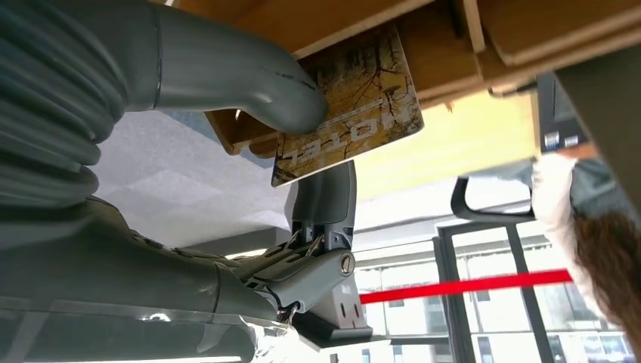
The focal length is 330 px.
I'd like the distance from the camera to the spot at [352, 332]. Roughly is fine.
4 feet.
What's the distance to the spot at [314, 319] from the camera position? Roughly is fine.
4 feet.
